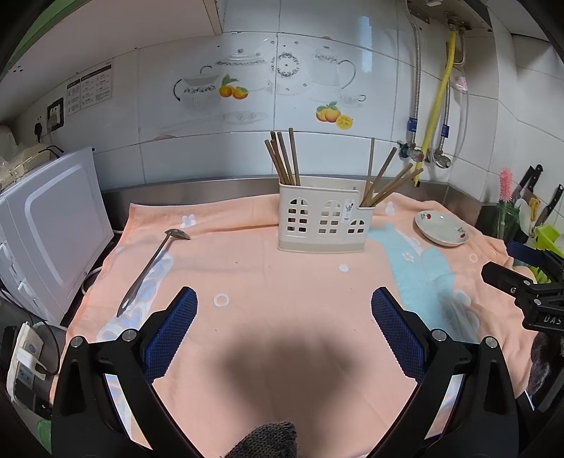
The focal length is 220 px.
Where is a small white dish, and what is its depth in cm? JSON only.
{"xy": [443, 229], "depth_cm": 53.6}
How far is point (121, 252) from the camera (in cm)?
36.3
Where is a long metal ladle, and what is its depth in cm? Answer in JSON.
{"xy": [173, 233], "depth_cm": 42.3}
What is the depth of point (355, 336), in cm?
27.7
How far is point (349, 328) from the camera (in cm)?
29.0
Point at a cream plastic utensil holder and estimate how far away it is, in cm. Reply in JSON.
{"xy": [322, 218], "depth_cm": 41.1}
